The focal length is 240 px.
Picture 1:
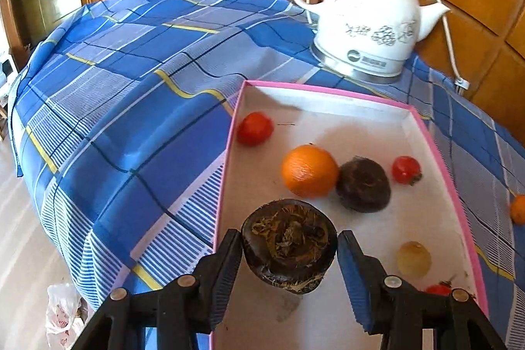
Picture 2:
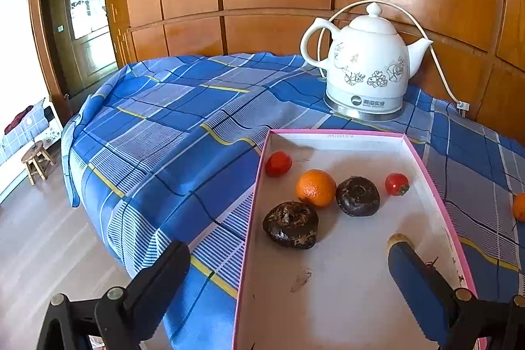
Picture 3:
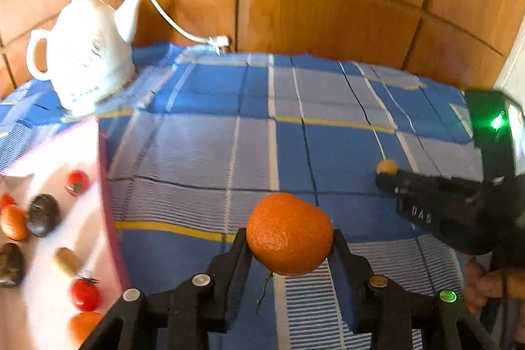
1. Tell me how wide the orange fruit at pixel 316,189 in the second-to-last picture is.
3.9 centimetres.
